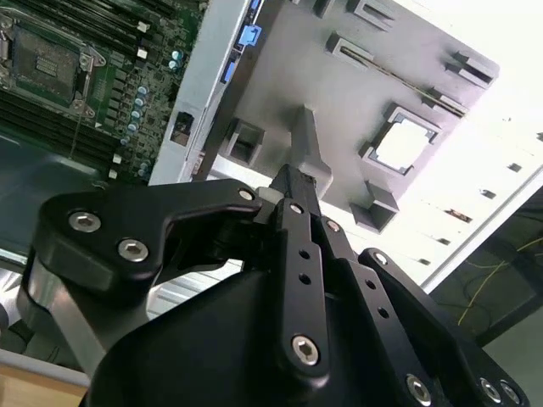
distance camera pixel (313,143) Looks like 0.268 m.
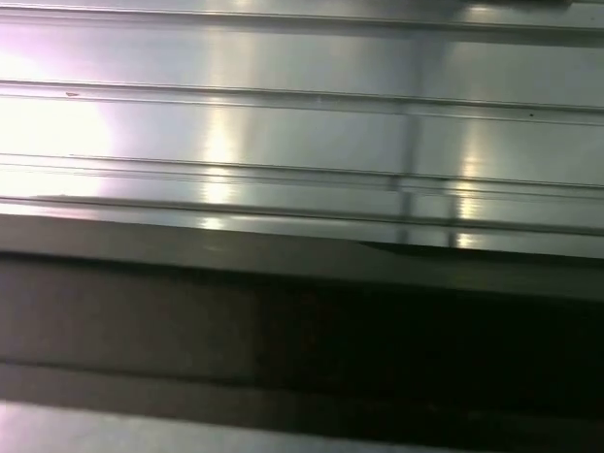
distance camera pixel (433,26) Looks like 0.203 m.
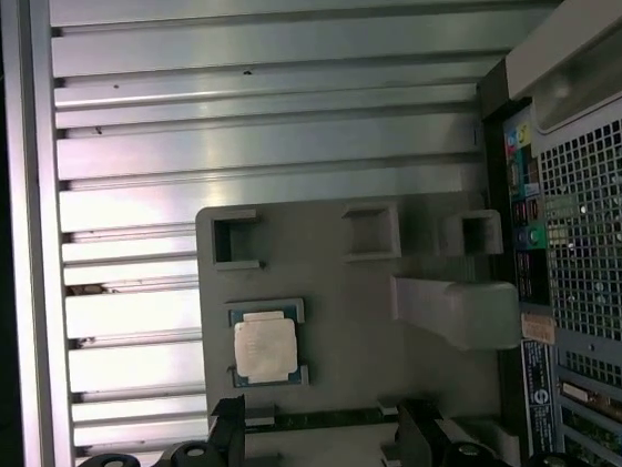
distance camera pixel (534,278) Looks like 0.298 m.
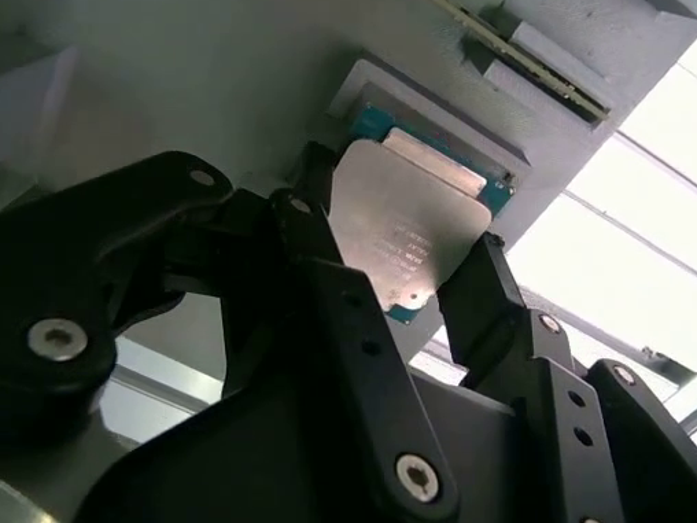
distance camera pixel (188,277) Looks like 0.103 m.
